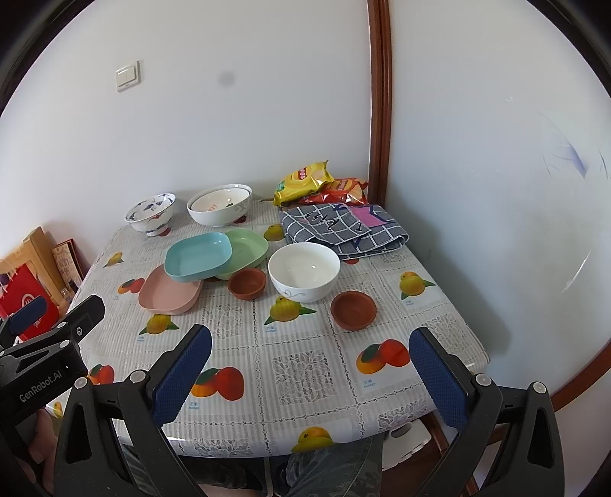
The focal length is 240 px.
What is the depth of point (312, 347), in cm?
33.4
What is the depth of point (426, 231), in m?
0.617
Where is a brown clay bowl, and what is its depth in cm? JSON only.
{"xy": [247, 283], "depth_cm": 42.8}
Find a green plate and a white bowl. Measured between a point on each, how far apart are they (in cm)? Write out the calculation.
Green plate: at (249, 247), depth ~ 53.0 cm
White bowl: at (304, 271), depth ~ 44.0 cm
Offset across the image ~ 13.9 cm
Depth offset = 53.0 - 44.0 = 9.0 cm
Distance = sqrt(offset across the image**2 + depth offset**2) = sqrt(13.9**2 + 9.0**2) = 16.6 cm
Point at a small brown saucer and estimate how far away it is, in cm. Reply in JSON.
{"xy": [353, 309], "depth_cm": 36.8}
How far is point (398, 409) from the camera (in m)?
0.252
